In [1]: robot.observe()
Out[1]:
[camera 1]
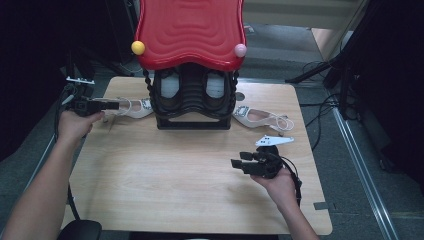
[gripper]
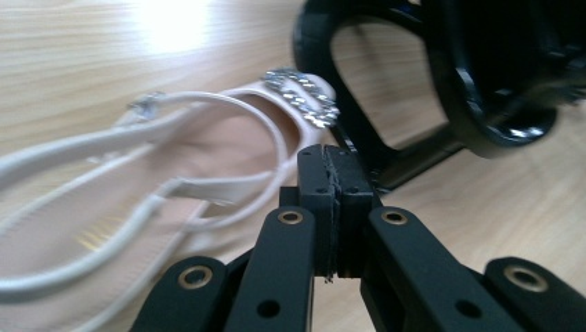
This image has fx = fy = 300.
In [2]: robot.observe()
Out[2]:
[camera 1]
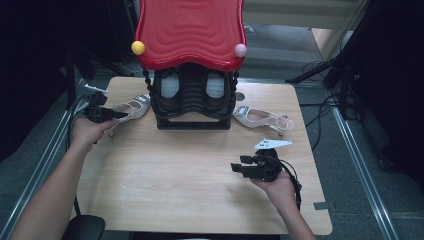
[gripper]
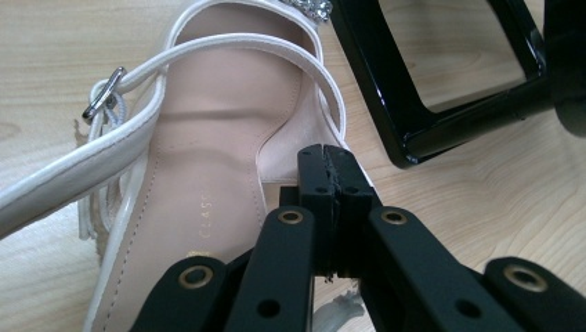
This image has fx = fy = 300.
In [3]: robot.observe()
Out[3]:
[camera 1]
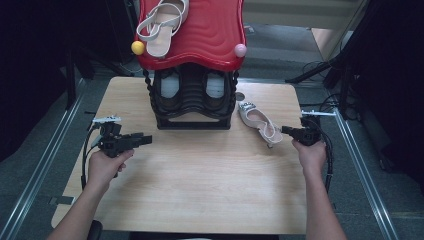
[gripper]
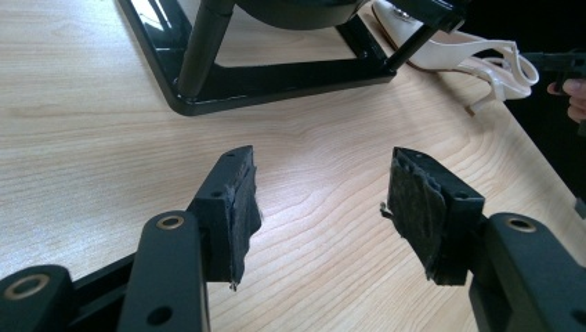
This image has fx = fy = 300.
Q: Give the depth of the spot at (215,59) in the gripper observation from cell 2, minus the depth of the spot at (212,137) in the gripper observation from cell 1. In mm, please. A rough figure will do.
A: -65
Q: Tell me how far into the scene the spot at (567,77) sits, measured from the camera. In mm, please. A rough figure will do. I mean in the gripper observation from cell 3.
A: 384
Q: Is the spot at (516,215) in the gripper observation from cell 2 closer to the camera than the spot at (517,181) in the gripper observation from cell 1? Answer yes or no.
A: Yes
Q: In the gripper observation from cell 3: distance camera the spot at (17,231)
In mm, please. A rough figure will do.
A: 130
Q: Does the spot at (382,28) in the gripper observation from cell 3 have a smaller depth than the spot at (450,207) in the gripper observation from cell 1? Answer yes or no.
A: No
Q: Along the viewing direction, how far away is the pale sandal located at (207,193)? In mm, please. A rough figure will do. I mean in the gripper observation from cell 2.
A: 136
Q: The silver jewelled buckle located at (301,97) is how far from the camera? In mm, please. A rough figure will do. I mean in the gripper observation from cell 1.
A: 223
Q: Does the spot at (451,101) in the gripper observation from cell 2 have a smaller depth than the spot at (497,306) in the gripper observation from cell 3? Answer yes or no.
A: No
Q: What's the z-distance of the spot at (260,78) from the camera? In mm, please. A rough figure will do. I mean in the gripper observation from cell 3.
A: 236
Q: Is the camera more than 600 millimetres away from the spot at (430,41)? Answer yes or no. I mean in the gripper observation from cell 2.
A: No
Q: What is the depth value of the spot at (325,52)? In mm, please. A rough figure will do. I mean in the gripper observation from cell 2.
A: 200
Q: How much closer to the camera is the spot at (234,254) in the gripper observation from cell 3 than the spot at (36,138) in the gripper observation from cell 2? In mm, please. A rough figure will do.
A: 40
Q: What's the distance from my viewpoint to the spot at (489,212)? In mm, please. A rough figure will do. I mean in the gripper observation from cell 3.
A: 330
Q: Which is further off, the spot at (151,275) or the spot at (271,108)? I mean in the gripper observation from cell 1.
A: spot at (271,108)
